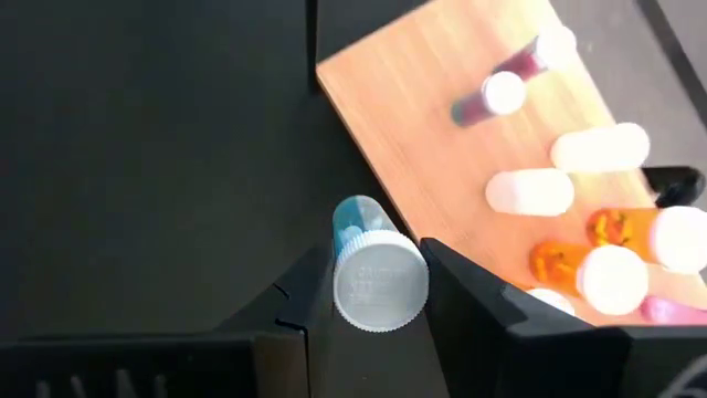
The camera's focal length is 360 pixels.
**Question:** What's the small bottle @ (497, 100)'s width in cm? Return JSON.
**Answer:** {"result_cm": 2.1}

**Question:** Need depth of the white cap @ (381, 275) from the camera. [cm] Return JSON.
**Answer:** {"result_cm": 9.2}

